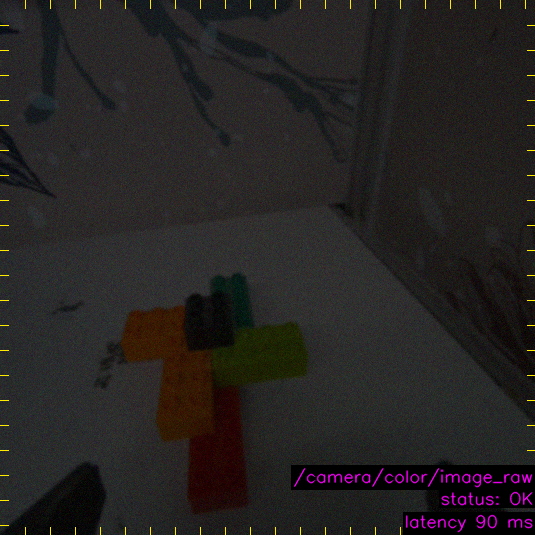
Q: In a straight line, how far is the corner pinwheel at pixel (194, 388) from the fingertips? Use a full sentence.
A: The distance from the fingertips to the corner pinwheel at pixel (194, 388) is 0.116 m.
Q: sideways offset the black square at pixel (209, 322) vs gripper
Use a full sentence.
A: Seen from the wrist camera, the black square at pixel (209, 322) is offset from the fingertips by 0.039 m left.
